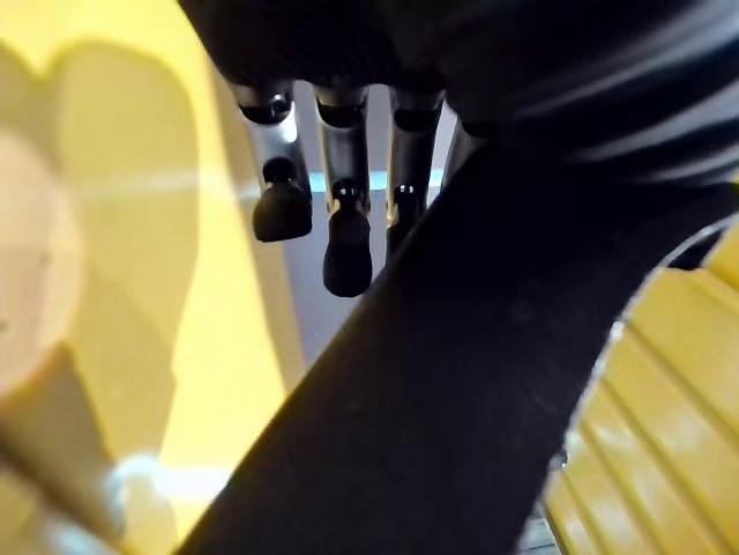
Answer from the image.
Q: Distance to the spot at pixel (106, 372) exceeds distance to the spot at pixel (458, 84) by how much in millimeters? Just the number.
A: 79
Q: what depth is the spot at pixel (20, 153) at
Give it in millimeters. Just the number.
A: 101
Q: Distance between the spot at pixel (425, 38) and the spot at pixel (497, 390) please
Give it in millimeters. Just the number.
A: 59
